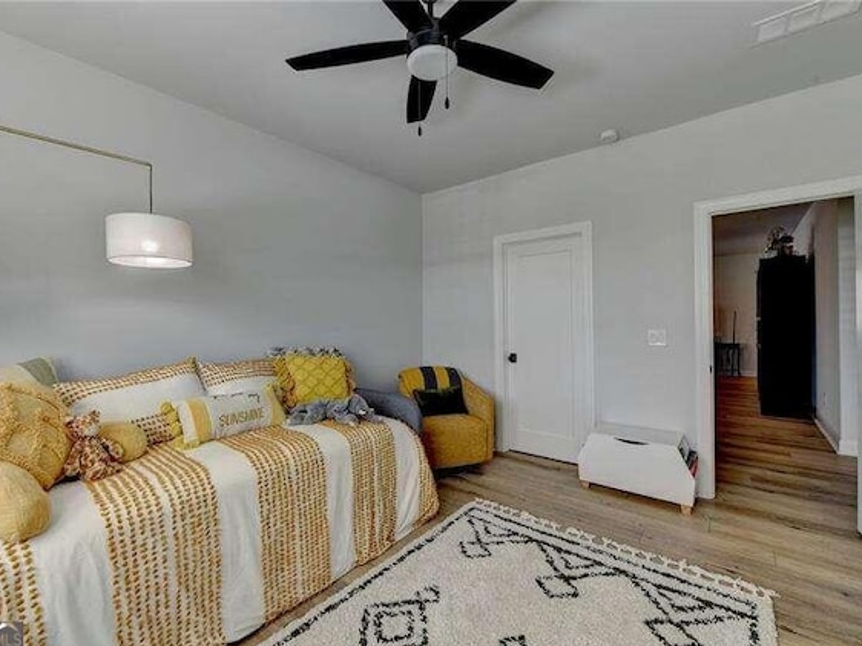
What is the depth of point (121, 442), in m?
1.78
